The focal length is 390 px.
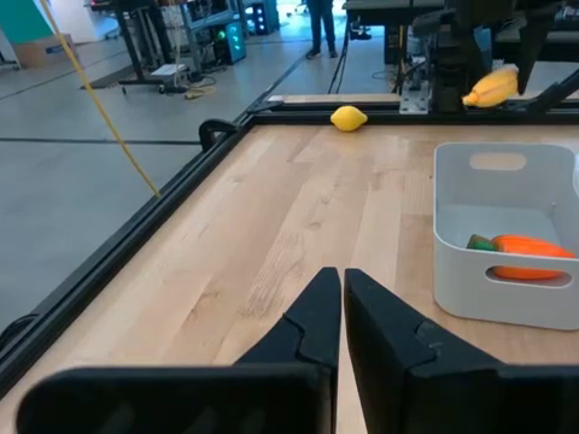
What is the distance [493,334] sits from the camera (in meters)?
0.318

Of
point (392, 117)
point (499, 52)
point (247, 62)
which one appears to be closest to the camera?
point (392, 117)

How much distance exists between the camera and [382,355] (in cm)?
7.0

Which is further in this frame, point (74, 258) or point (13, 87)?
point (13, 87)

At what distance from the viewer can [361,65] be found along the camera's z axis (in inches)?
159.98

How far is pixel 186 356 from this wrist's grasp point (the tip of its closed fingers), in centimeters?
27.8

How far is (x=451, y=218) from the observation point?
451 mm

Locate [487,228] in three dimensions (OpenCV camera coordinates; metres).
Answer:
(0.224, 0.013, 0.429)

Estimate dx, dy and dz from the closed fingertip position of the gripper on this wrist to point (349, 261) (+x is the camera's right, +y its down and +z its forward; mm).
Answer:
(49, 27, 311)

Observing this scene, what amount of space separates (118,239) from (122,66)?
5.960m

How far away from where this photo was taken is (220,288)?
0.410 metres

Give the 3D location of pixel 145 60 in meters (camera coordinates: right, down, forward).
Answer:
(-1.879, -2.044, 5.202)

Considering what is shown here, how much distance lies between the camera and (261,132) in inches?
30.07

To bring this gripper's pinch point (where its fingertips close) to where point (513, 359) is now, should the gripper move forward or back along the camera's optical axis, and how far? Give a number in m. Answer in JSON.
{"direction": "forward", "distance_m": 0.188}

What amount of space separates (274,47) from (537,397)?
21.122 feet

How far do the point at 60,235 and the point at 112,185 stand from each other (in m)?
0.587

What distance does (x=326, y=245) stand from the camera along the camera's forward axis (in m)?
0.447

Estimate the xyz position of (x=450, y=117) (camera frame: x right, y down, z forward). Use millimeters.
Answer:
(285, -176, 677)

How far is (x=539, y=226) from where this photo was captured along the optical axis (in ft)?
1.373

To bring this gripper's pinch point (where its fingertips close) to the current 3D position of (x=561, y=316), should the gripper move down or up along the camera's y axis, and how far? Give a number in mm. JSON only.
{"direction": "down", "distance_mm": 60}

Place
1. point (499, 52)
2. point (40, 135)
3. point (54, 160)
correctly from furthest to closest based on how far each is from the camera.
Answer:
point (40, 135)
point (54, 160)
point (499, 52)

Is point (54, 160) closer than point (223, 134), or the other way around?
point (223, 134)

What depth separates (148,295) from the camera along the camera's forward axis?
41.6 centimetres

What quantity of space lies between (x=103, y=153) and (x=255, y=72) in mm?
2411

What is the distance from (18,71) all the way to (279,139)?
719.9 cm

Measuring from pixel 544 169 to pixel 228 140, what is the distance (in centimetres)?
49.8

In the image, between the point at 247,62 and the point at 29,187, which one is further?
the point at 247,62
